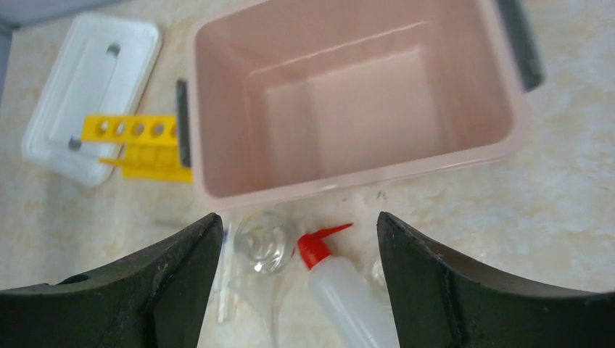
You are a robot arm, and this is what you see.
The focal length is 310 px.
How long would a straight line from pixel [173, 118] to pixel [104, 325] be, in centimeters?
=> about 36.7 cm
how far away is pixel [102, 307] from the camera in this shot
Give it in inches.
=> about 2.4 in
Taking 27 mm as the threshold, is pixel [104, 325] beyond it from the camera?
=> yes
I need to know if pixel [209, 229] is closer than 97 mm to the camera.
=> no
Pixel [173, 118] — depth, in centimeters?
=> about 39.1 cm
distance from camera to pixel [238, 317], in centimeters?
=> about 41.6 cm
